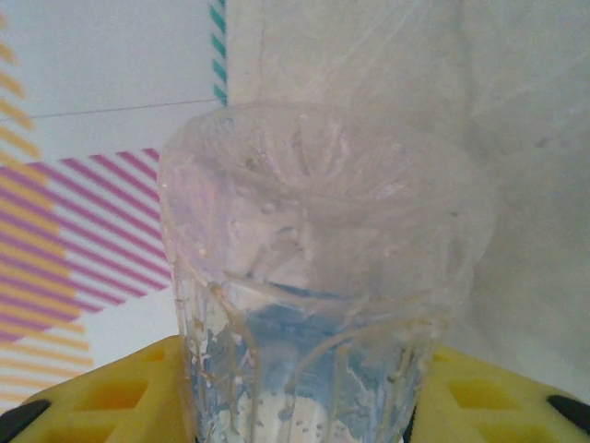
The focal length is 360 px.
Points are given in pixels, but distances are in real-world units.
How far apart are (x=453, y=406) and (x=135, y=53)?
0.598 feet

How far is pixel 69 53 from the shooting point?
0.152m

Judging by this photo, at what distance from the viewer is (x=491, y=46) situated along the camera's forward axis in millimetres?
84

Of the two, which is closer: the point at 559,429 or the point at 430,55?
the point at 559,429

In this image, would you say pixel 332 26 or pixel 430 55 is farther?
pixel 332 26

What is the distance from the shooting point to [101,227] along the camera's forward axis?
0.186m

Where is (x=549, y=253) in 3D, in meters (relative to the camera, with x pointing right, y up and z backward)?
(0.062, -0.007, -0.085)

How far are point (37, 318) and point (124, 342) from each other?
5.2cm

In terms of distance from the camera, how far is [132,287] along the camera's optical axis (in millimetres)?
208

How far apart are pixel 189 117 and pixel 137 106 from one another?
2.7 cm

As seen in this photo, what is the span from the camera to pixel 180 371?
7.4cm

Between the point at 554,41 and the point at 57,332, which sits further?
the point at 57,332

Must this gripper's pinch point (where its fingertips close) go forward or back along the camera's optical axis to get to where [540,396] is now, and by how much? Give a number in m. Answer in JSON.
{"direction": "back", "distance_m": 0.030}

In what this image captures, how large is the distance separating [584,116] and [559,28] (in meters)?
0.019

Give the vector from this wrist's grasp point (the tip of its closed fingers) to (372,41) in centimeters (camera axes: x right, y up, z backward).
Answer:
(2.3, 8.9, -1.4)

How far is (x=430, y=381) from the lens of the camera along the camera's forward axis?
69 mm

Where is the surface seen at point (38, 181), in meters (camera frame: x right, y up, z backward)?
(-0.113, 0.019, -0.161)

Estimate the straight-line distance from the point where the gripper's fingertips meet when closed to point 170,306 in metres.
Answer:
0.158

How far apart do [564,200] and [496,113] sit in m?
0.025

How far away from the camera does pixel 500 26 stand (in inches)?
3.22

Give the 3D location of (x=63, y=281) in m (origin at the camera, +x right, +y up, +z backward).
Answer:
(-0.116, -0.030, -0.183)

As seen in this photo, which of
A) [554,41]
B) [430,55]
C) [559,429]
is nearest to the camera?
[559,429]

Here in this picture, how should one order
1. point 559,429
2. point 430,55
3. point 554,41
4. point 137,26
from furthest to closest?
point 137,26
point 430,55
point 554,41
point 559,429

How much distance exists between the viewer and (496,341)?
0.330ft

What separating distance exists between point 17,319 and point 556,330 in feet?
0.718

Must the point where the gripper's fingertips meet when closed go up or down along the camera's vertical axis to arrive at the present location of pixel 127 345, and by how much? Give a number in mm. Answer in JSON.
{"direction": "down", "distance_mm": 40}

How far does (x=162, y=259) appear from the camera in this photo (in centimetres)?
21.5
